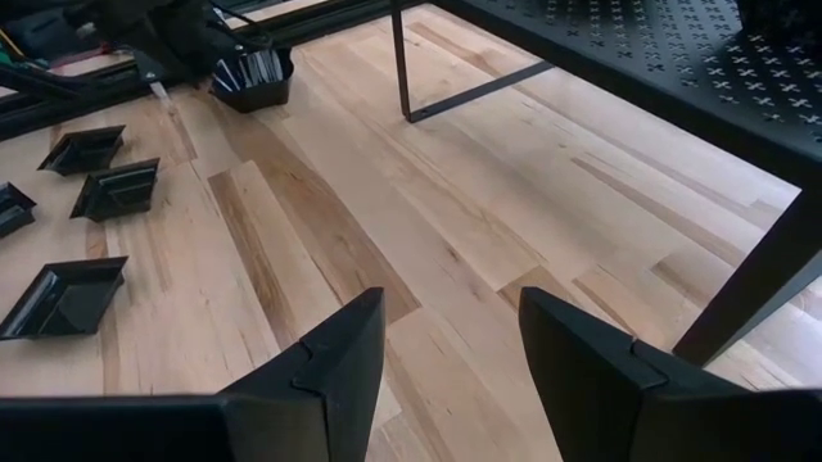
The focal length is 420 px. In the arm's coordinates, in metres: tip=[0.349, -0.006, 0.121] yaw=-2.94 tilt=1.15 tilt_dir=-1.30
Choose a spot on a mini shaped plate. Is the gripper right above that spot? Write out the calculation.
Mini shaped plate: pixel (58, 309)
Going straight down, the gripper lands at: (486, 461)
Error right in the image ≈ -0.278 m
Error up in the image ≈ 0.097 m
Image right, in the arm's axes = (cos(yaw), sin(yaw)) = (cos(-2.94), sin(-2.94)) = (-0.980, -0.200)
Image up, in the arm's axes = (-sin(yaw), cos(yaw)) = (0.200, -0.980)
Move = error right · image right + error up · image up = -0.278 · (-0.980, -0.200) + 0.097 · (0.200, -0.980) = (0.292, -0.039) m
Target = tip + move = (0.349, -0.006) + (0.292, -0.039) = (0.641, -0.045) m
Distance to move = √(0.292² + (-0.039)²) = 0.295 m
Lined up (within 0.02 m)? 0.295 ≥ 0.02, so no
